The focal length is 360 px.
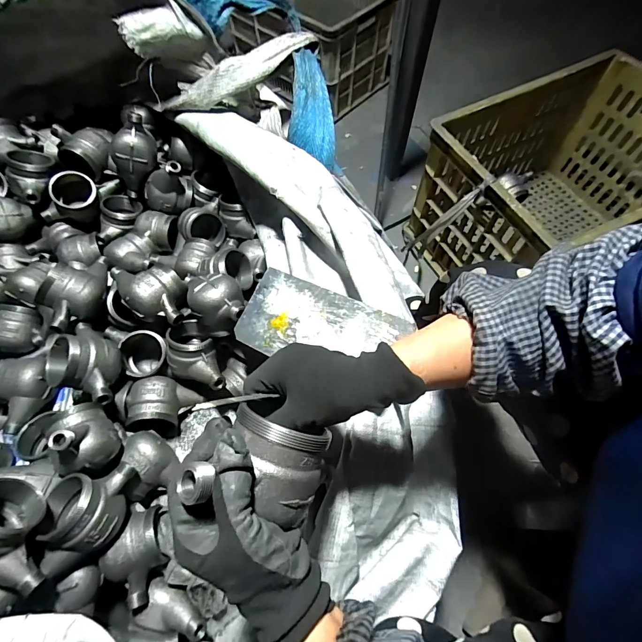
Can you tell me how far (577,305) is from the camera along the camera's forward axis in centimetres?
27.5

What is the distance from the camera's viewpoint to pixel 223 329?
0.579m

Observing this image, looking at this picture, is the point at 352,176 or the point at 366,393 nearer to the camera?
the point at 366,393

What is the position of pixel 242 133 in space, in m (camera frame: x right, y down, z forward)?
(-0.141, -0.339, 0.658)

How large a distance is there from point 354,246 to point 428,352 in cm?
26.9

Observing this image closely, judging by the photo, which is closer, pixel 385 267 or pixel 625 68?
pixel 385 267

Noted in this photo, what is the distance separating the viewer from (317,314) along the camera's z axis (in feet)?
1.649

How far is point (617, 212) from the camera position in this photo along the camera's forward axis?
0.935 metres

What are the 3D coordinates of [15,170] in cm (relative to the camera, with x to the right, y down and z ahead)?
(-58.1, -28.6, 69.1)

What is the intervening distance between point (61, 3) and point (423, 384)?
962mm

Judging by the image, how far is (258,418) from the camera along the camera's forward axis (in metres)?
0.263

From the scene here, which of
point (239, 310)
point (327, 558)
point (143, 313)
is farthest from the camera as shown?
point (143, 313)

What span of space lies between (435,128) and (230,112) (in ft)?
1.309

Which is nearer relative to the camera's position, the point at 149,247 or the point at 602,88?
the point at 149,247

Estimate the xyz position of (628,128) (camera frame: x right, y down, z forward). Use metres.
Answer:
(0.707, -0.441, 0.836)

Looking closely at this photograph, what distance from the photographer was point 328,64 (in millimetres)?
1038

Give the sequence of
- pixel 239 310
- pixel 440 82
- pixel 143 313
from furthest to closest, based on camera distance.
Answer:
pixel 440 82 → pixel 143 313 → pixel 239 310

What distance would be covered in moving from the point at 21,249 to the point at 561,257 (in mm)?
911

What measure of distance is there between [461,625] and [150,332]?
71.2 cm

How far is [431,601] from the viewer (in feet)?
1.379

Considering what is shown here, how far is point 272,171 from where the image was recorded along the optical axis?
1.915 ft

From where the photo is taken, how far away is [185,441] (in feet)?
2.072

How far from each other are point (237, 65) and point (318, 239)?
37.3cm
